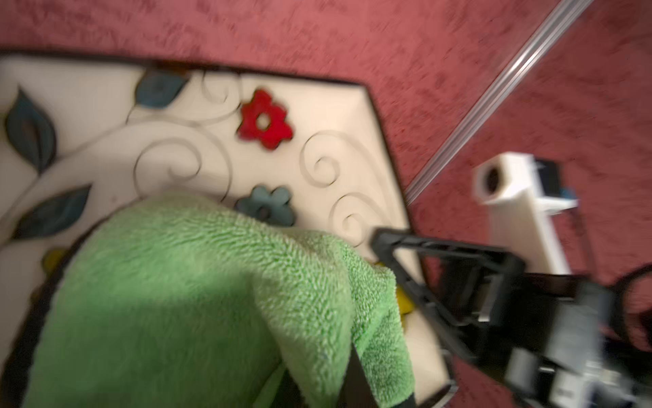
Query: Estimate the camera's range to the point at column 222, row 95. Report lengths in cm. Digits only.
Result: 14.5
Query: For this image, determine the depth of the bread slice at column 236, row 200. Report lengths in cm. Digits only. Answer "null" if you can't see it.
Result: null
Query: Compare the depth of the square flowered plate at column 105, row 116 and the point at column 544, row 43. Which is farther? Answer "null" if you can't see it.
Result: point at column 544, row 43
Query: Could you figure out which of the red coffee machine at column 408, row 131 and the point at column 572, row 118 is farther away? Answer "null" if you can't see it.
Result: null
Query: Estimate the true distance between the point at column 133, row 64 and the point at column 83, row 188. Report lengths in cm. Digits only.
Result: 6.9
